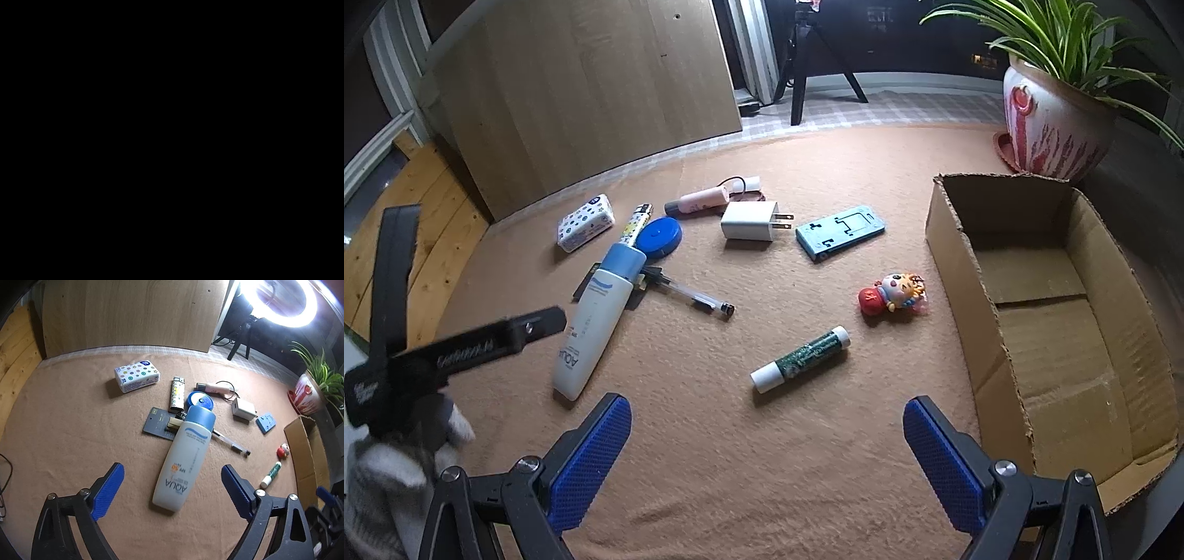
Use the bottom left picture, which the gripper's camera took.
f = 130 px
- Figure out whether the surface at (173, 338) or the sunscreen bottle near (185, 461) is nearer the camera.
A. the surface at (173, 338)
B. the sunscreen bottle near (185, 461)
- B
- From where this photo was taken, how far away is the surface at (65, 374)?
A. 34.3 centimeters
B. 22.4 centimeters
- B
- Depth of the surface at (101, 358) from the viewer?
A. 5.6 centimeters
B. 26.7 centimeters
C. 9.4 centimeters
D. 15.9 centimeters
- B
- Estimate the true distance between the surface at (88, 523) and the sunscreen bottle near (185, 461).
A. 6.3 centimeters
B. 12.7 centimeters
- B
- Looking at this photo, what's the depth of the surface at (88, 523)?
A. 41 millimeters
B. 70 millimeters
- A
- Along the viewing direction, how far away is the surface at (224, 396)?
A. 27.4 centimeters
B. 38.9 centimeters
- A
